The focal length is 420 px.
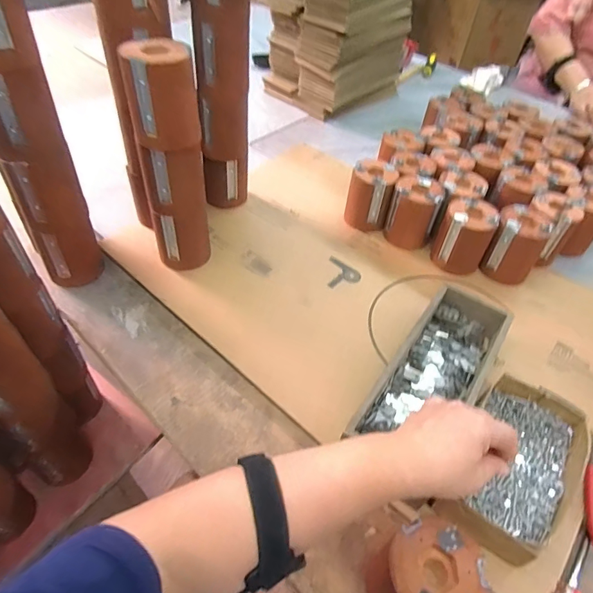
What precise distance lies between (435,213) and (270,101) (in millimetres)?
603

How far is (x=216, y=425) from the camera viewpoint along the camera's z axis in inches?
19.91

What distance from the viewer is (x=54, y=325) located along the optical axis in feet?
1.900

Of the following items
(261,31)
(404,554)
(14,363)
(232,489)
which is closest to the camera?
(232,489)

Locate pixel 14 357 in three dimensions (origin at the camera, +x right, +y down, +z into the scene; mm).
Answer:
(-313, 68, 470)

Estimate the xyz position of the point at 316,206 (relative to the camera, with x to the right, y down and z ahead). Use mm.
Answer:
(37, -172, 805)

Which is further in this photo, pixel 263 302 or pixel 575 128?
pixel 575 128

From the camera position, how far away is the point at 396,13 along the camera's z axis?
3.180ft

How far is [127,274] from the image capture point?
2.140ft

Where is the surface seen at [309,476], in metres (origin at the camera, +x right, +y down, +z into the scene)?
(0.009, 0.124, 0.292)

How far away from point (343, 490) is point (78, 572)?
161 millimetres

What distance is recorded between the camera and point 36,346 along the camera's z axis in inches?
22.40

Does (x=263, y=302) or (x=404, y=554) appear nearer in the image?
(x=404, y=554)

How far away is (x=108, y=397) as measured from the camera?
2.527ft

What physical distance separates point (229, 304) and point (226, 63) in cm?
33.8

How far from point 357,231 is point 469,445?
0.502 meters

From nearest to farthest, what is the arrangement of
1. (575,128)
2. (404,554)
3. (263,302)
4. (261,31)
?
(404,554) → (263,302) → (575,128) → (261,31)

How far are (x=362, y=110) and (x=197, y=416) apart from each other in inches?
35.55

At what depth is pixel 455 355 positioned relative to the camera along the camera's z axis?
22.13 inches

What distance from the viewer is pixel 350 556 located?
1.380 ft

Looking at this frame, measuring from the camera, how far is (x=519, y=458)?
464mm

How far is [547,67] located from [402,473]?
1.317 m

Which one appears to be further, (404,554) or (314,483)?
(404,554)
